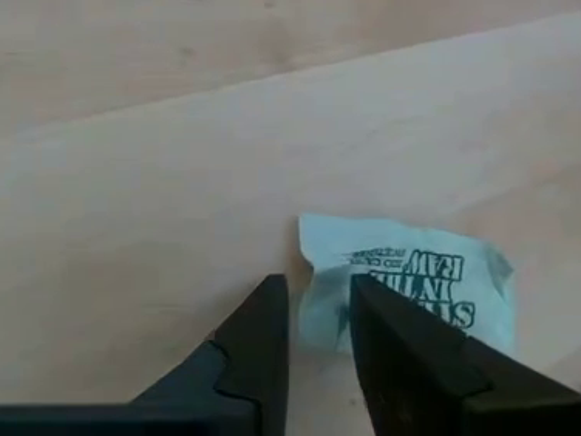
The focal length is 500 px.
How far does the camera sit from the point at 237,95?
0.382ft

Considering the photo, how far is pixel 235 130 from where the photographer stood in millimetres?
115

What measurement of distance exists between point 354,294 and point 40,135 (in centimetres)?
7.1

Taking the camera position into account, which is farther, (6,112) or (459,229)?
(459,229)

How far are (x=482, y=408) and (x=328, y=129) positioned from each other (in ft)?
0.269

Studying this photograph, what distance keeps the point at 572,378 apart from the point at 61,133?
5.63 inches

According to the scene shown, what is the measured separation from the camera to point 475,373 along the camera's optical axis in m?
0.065

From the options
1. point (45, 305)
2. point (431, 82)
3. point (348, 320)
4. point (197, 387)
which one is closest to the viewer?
point (197, 387)

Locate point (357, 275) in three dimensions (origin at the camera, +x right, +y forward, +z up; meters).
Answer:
(0.014, 0.107, -0.012)

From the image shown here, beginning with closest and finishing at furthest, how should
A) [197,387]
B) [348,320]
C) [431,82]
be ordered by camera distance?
1. [197,387]
2. [348,320]
3. [431,82]

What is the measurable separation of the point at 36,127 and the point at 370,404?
0.084 metres

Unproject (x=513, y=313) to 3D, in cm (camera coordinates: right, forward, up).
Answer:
(5.7, 13.2, -2.4)

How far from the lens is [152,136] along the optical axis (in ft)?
0.351

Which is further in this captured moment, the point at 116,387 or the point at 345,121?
the point at 345,121

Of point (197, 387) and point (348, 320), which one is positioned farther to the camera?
point (348, 320)

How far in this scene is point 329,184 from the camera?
0.122 m

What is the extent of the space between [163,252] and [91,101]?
3.5 cm

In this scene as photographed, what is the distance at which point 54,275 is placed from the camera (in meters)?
0.095

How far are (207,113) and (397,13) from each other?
0.064m

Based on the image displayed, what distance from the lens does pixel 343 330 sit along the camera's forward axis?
11.4cm

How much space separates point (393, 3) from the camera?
13.9 centimetres

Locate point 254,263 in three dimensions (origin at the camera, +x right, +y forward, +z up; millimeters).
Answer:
(-8, 111, -10)

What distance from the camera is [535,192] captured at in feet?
0.479
